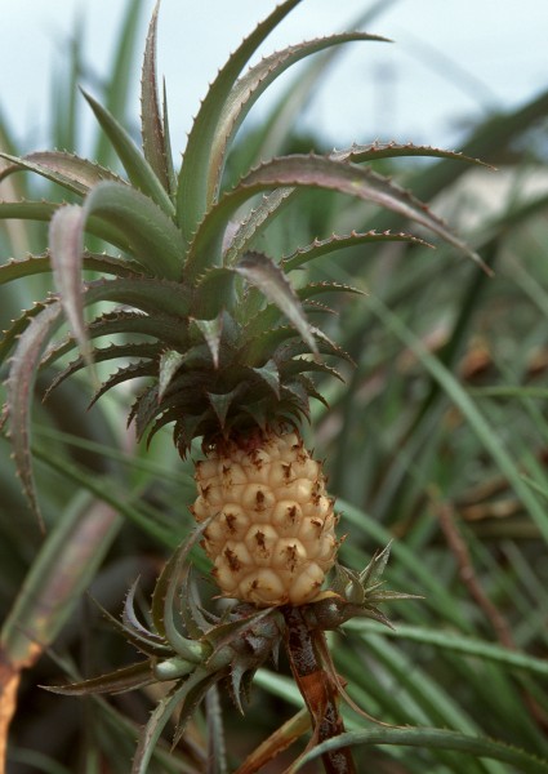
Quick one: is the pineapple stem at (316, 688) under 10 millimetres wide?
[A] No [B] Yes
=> [A] No
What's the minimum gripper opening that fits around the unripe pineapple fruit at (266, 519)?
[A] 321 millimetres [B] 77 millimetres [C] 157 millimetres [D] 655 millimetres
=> [B] 77 millimetres
